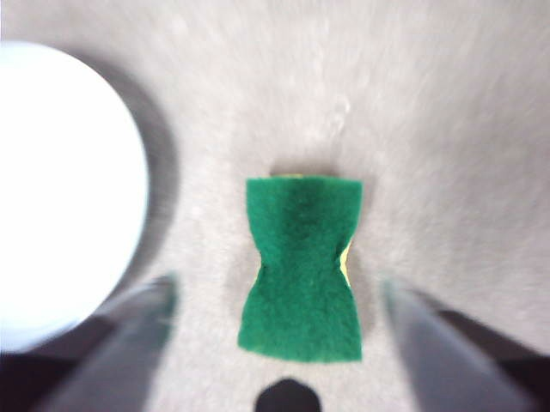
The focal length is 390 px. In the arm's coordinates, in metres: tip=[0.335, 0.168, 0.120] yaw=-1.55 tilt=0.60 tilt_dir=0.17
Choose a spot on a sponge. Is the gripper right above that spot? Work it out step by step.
Sponge: at (301, 312)
Spot straight below the gripper: (294, 284)
Gap right in the image ≈ 0.004 m
Gap up in the image ≈ -0.015 m
Image right, in the arm's axes = (cos(yaw), sin(yaw)) = (cos(-1.55), sin(-1.55)) = (0.021, -1.000)
Image up, in the arm's axes = (-sin(yaw), cos(yaw)) = (1.000, 0.021)
Move = gap right × image right + gap up × image up = 0.004 × (0.021, -1.000) + (-0.015) × (1.000, 0.021) = (-0.015, -0.004) m
New position = tip + move = (0.335, 0.168) + (-0.015, -0.004) = (0.320, 0.164) m
Distance to move = √((-0.015)² + (-0.004)²) = 0.016 m
Lined up (within 0.02 m)? 0.016 < 0.02, so yes
